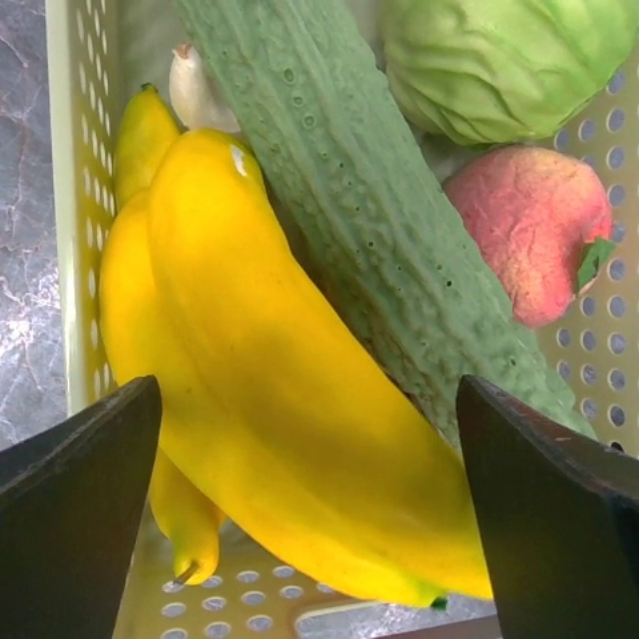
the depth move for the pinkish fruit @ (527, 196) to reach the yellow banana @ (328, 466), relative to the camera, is closer
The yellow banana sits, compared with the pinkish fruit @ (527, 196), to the left in the photo.
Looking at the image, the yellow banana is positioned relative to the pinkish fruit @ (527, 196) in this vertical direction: down.
